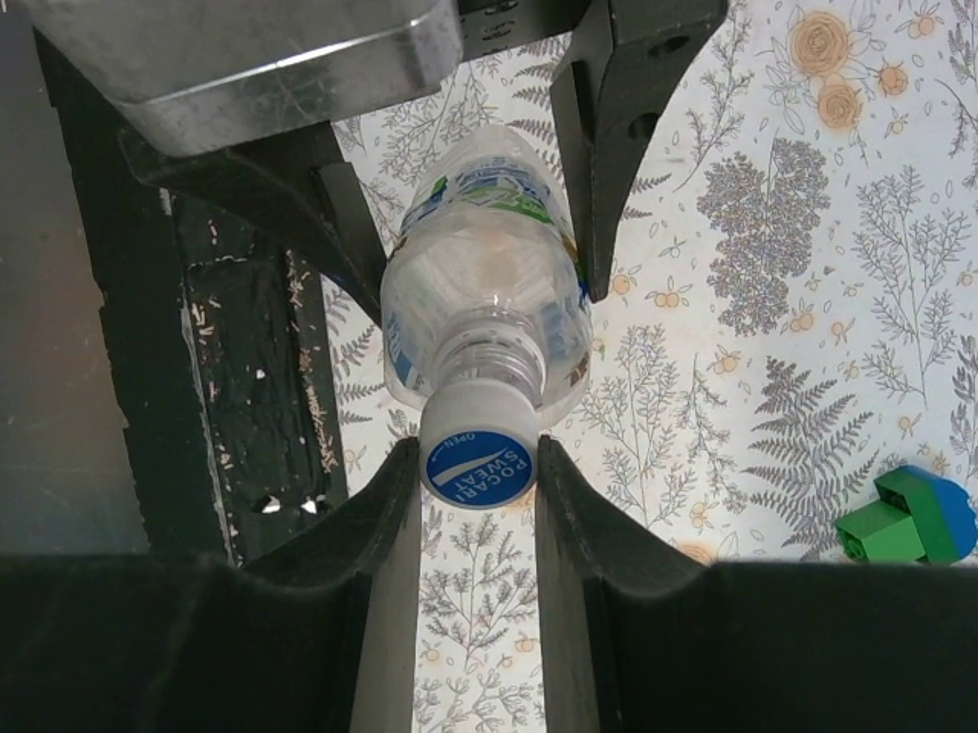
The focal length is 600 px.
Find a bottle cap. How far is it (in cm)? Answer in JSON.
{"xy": [480, 426], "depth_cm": 13.2}
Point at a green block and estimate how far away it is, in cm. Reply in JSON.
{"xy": [877, 533], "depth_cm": 40.4}
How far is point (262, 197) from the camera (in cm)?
14.2
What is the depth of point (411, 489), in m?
0.106
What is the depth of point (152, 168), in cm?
11.5
